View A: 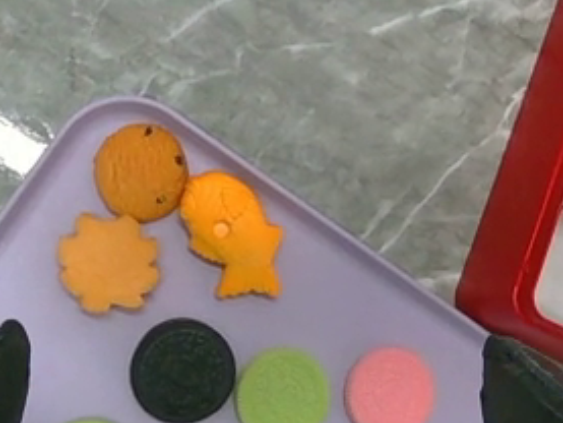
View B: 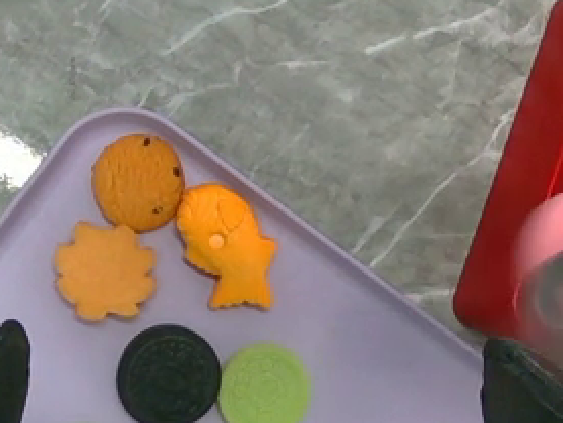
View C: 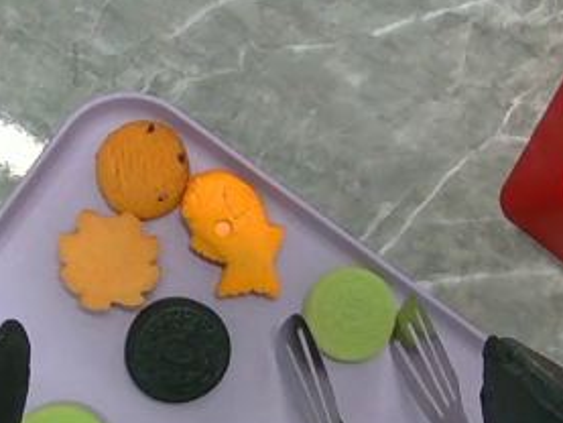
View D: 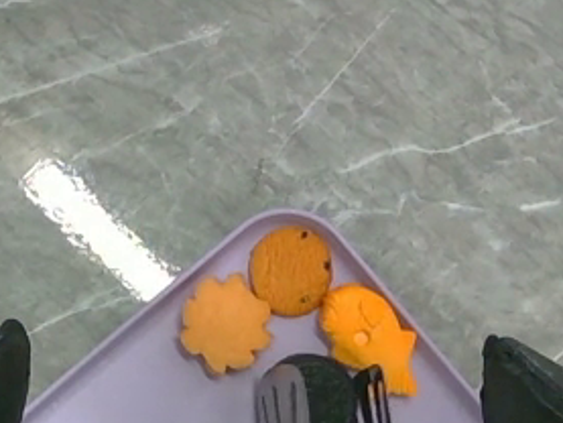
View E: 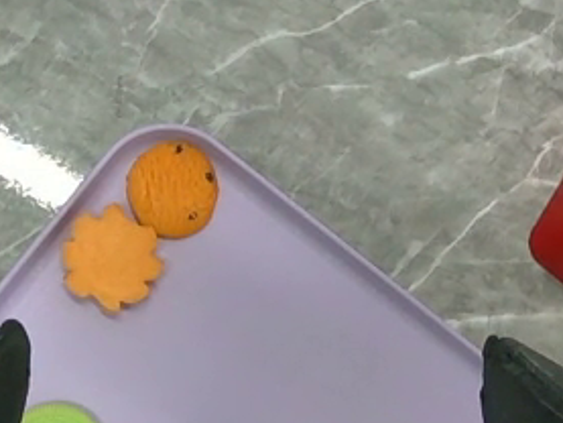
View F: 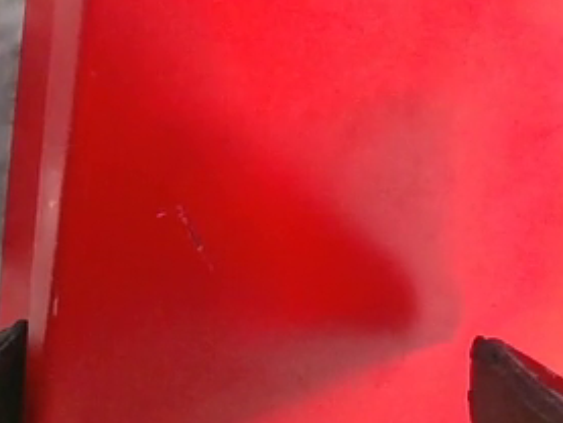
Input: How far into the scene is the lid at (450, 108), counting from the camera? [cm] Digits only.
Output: 13.8
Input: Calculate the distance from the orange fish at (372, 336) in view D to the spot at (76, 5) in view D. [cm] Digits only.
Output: 21.3
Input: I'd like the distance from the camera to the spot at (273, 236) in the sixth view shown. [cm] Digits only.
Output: 13.1
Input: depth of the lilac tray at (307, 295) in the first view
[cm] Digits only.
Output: 37.3
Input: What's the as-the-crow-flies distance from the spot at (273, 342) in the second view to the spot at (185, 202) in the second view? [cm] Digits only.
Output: 7.8
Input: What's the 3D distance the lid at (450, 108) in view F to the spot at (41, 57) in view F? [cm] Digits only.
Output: 7.3
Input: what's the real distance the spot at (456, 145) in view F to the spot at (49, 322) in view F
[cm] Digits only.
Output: 7.5
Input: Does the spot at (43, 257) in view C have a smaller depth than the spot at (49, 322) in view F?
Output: Nope.
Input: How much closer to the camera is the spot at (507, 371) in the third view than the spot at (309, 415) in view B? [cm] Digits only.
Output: 24.3
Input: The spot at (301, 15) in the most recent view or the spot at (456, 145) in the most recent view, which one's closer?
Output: spot at (301, 15) in the most recent view
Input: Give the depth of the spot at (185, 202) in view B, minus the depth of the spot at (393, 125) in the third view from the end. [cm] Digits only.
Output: -6.4
